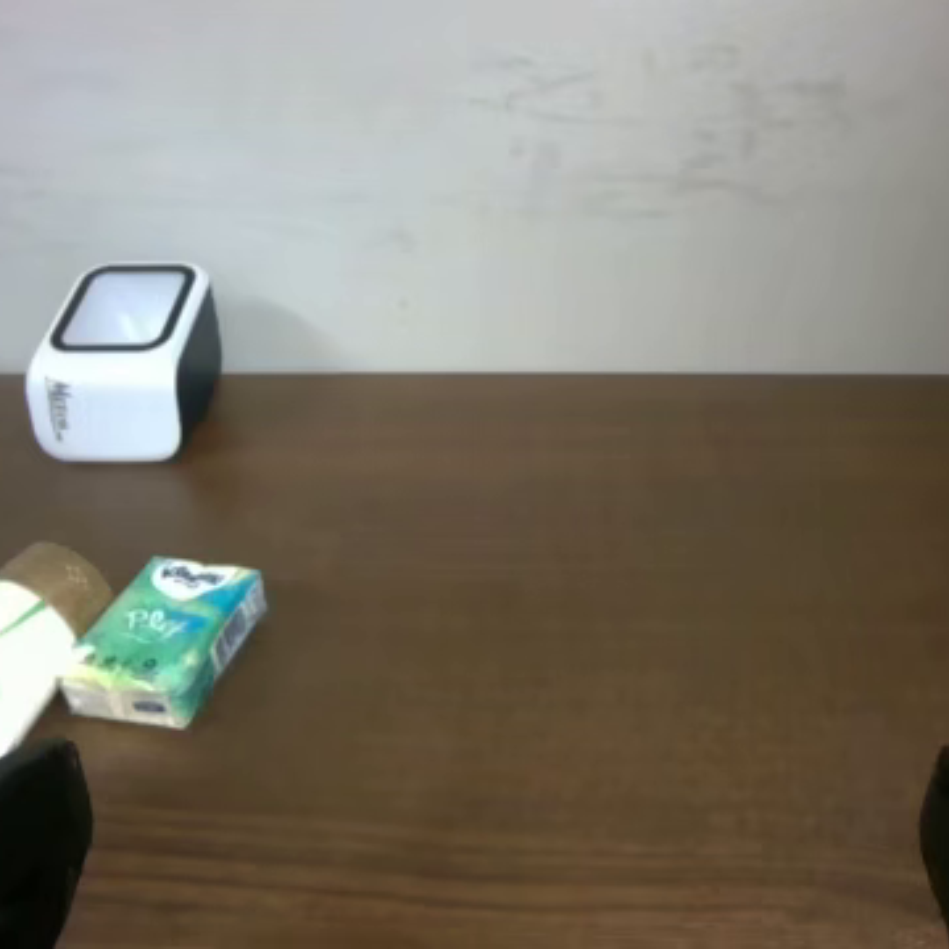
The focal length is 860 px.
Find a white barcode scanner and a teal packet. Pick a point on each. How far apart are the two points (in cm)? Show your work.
White barcode scanner: pixel (125, 367), depth ~ 49.4 cm
Teal packet: pixel (154, 655), depth ~ 32.4 cm
Gap across the image ~ 15.6 cm
Depth gap = 49.4 - 32.4 = 17.0 cm
Total distance = sqrt(gap across the image**2 + depth gap**2) = sqrt(15.6**2 + 17.0**2) = 23.1 cm
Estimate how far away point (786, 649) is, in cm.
36.4
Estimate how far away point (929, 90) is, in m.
0.525
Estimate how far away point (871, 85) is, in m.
0.526
